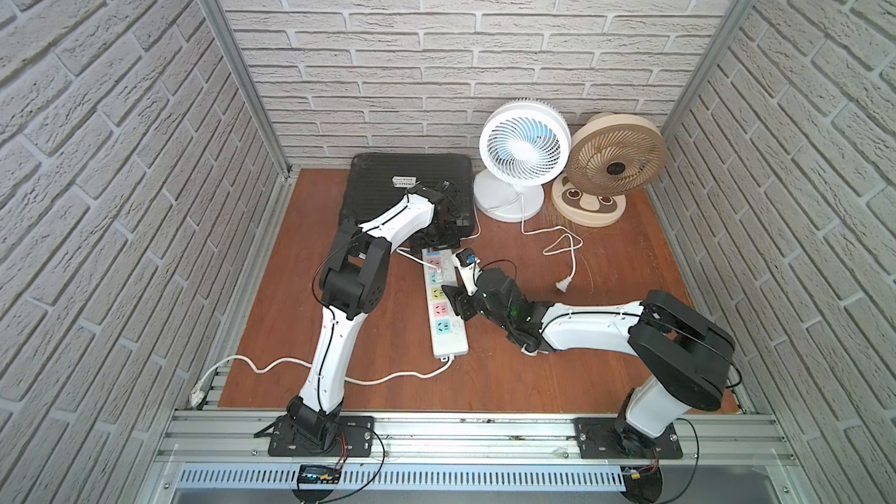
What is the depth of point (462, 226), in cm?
101.0
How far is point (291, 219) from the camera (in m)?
1.109
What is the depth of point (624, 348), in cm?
52.0
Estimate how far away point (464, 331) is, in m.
0.869
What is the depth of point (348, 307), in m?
0.600
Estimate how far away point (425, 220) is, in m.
0.740
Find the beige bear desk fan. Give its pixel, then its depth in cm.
(613, 157), 92.0 cm
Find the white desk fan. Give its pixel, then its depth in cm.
(523, 152), 93.7 cm
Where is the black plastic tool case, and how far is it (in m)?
(374, 180), 1.088 m
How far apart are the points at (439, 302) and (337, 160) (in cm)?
61.2
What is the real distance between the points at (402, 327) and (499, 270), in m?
0.336
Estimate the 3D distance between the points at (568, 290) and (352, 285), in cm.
58.2
